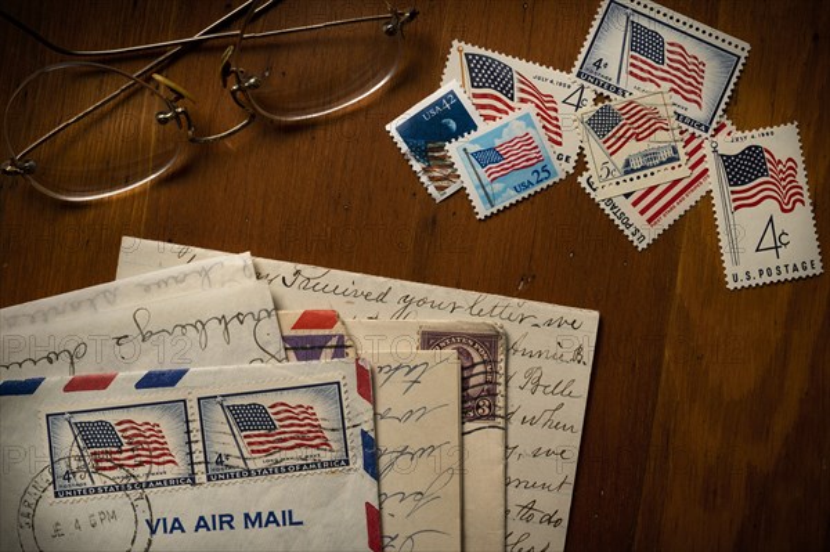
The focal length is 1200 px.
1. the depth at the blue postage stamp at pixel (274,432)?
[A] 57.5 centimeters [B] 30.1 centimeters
[B] 30.1 centimeters
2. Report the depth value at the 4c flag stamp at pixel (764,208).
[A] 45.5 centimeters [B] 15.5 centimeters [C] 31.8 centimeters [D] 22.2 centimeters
[C] 31.8 centimeters
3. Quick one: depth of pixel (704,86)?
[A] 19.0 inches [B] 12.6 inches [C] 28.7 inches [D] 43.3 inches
[B] 12.6 inches
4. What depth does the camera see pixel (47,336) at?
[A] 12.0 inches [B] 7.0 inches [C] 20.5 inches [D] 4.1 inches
[A] 12.0 inches
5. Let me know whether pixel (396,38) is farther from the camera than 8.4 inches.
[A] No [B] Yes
[B] Yes
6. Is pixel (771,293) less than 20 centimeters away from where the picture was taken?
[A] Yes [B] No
[B] No
